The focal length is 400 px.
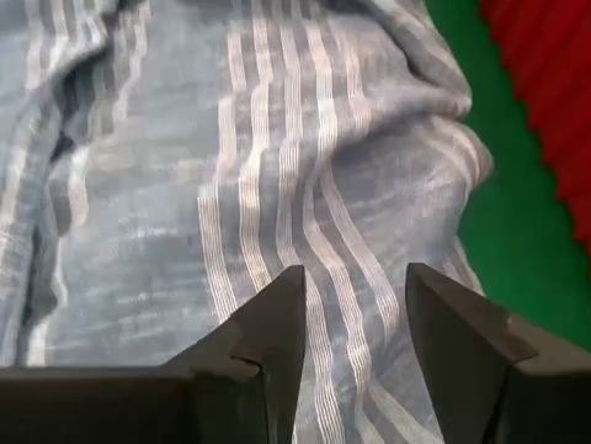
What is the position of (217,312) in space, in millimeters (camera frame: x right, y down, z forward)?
(-28, 33, 147)

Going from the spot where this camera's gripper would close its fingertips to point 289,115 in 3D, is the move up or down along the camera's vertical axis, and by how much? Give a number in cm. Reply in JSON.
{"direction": "up", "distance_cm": 7.1}

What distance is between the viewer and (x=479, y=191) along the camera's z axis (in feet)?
0.970

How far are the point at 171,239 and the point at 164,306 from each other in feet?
0.081

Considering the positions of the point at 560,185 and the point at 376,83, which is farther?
the point at 560,185

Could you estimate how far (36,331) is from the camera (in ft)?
0.497

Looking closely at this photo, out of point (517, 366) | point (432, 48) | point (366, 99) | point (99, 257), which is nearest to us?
point (517, 366)

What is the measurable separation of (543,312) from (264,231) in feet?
0.704

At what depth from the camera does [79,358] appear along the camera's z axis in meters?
0.140

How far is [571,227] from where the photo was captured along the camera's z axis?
288mm

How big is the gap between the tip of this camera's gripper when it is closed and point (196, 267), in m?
0.068

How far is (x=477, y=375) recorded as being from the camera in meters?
0.068

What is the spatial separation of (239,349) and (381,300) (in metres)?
0.099

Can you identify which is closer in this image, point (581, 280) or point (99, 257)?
point (99, 257)

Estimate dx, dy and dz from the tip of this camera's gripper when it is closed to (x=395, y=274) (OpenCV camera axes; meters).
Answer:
(0.025, 0.002, 0.052)

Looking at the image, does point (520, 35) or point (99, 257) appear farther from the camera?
point (520, 35)

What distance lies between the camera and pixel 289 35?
0.240 metres

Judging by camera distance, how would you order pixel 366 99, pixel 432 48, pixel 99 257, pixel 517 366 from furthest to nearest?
pixel 432 48 → pixel 366 99 → pixel 99 257 → pixel 517 366

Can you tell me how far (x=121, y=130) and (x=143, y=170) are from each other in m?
0.035

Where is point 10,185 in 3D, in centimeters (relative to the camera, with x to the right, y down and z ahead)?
(-12.5, -1.6, 18.0)

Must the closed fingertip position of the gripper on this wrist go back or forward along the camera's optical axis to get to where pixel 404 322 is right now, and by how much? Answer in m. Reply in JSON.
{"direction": "forward", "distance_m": 0.047}

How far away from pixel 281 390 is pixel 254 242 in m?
0.089

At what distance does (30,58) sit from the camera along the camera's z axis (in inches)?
10.56

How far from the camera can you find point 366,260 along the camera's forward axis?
0.552ft

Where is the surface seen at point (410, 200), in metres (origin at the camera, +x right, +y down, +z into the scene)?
(0.054, -0.010, 0.185)

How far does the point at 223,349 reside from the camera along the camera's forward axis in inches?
2.49
